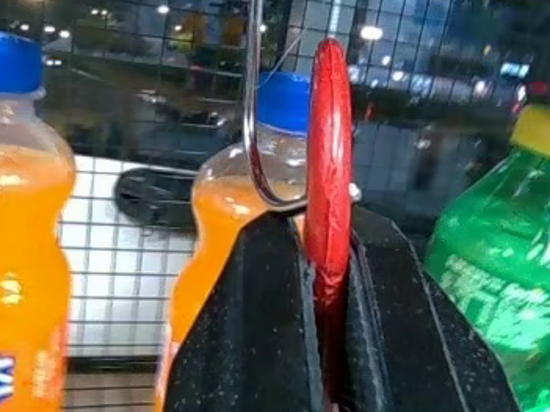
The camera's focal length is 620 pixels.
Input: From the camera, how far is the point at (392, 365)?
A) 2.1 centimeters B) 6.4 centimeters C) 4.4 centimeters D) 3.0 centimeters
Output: B)
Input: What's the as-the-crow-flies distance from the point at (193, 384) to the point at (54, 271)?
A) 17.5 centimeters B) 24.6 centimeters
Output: A)
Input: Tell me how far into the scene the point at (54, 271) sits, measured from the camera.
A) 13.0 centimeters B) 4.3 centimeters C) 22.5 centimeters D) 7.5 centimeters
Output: C)
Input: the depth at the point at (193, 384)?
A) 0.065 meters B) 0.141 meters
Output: A)
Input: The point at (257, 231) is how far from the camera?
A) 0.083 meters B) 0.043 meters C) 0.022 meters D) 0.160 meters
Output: A)
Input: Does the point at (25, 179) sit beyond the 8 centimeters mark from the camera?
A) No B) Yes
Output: B)
